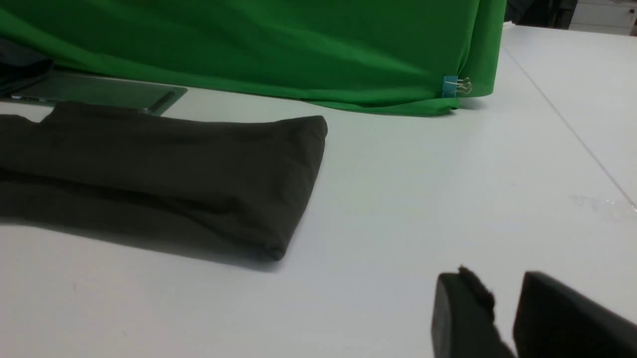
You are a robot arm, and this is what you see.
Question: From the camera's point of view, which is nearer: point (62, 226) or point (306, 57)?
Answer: Point (62, 226)

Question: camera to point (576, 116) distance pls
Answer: 26.5 inches

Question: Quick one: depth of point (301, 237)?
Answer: 15.2 inches

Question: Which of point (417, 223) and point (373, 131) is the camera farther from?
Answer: Point (373, 131)

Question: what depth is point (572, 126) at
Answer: 25.2 inches

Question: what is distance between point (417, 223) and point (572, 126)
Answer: 14.5 inches

